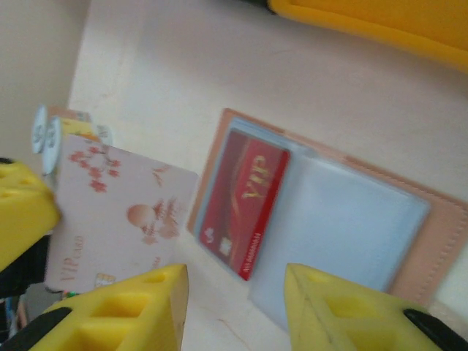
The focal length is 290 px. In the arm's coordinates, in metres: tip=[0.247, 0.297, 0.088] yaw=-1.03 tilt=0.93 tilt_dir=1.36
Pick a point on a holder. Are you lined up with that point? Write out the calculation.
Holder: pixel (439, 241)
Going straight down, the gripper lands at: (330, 255)
Gap right in the picture ~ 0.045 m
Gap up in the picture ~ 0.010 m
Picture right, in the arm's axes = (cos(yaw), sin(yaw)) = (cos(-1.03), sin(-1.03)) = (0.515, -0.857)
Picture up, in the arm's axes = (-sin(yaw), cos(yaw)) = (0.857, 0.515)
Move = gap right * picture right + gap up * picture up = 0.045 * (0.515, -0.857) + 0.010 * (0.857, 0.515) = (0.032, -0.033) m
New position = tip + move = (0.247, 0.297) + (0.032, -0.033) = (0.279, 0.264) m
Length of the move = sqrt(0.032**2 + (-0.033)**2) = 0.046 m
Lined up (within 0.02 m)? 0.046 >= 0.02, so no
